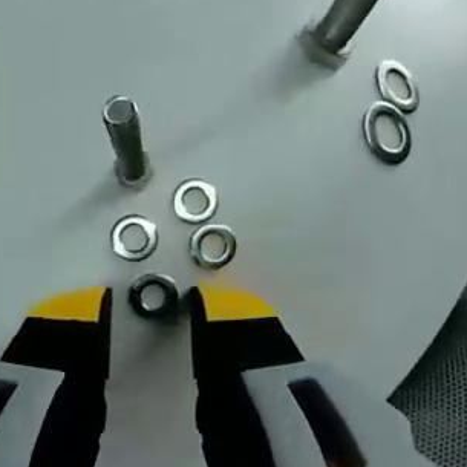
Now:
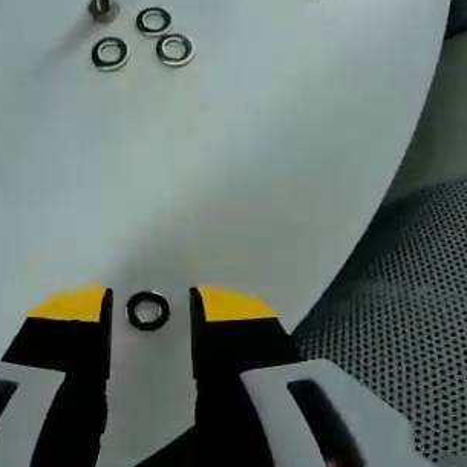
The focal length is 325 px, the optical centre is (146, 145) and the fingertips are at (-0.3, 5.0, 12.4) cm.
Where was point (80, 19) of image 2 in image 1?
[105, 179]
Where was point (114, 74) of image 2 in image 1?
[135, 264]
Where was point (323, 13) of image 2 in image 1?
[395, 189]
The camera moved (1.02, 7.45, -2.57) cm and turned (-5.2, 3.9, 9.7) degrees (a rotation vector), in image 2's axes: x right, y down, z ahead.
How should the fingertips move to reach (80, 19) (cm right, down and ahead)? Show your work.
Match in image 1: (105, 179)
Lens distortion: significant, but it mostly cancels in the depth
With the camera's turn undone = (105, 179) rotated by (5.2, -3.9, -9.7) degrees = (87, 158)
Disparity in y = 158 - 19 = 139 px
Pixels from centre = 158 - 145 = 13 px
Depth = (focal length * move down - pixels from centre * move ahead) / disparity = (325 * 7.45 - 13 * (-2.57)) / 139 = (2421.25 - (-33.41)) / 139 = 2454.66 / 139 = 17.7 cm
Right of the camera: about -3.9 cm
Down from the camera: about -7.3 cm
Offset = (right, down, depth) - fingertips = (-3.9, -7.3, 17.7) - (-0.3, 5.0, 12.4) = (-3.6, -12.3, 5.3) cm
Between the fingers? no
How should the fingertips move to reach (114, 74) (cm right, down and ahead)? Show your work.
Match in image 1: (135, 264)
Lens distortion: small
With the camera's turn undone = (135, 264) rotated by (5.2, -3.9, -9.7) degrees = (131, 234)
Disparity in y = 234 - 74 = 160 px
Pixels from centre = 234 - 145 = 89 px
Depth = (focal length * move down - pixels from centre * move ahead) / disparity = (325 * 7.45 - 89 * (-2.57)) / 160 = (2421.25 - (-228.73)) / 160 = 2649.98 / 160 = 16.6 cm
Right of the camera = (x - centre x) * depth / focal length = (114 - 146) * 16.6 / 325 = -1.6 cm
Down from the camera = (y - centre y) * depth / focal length = (74 - 145) * 16.6 / 325 = -3.6 cm
Offset = (right, down, depth) - fingertips = (-1.6, -3.6, 16.6) - (-0.3, 5.0, 12.4) = (-1.3, -8.6, 4.2) cm
Between the fingers? no
